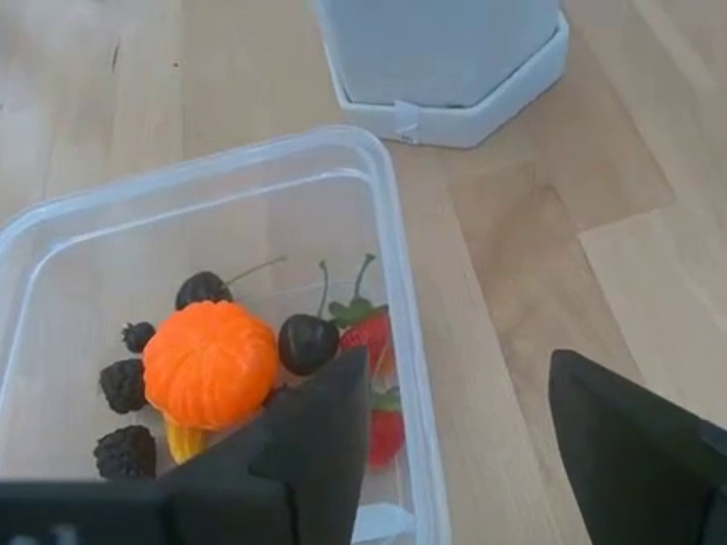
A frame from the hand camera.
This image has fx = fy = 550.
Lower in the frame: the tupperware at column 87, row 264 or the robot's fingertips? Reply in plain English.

In the frame, the robot's fingertips appear lower than the tupperware at column 87, row 264.

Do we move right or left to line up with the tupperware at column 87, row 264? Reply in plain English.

Confirmed: left.

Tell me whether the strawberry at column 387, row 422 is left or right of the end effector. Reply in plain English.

left

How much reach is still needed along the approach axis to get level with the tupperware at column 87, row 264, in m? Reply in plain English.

Around 0.120 m to go.

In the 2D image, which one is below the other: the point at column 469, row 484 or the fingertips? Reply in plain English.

The point at column 469, row 484 appears below the fingertips in the 2D image.

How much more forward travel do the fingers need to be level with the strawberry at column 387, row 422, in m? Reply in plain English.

The strawberry at column 387, row 422 is 0.075 m ahead.

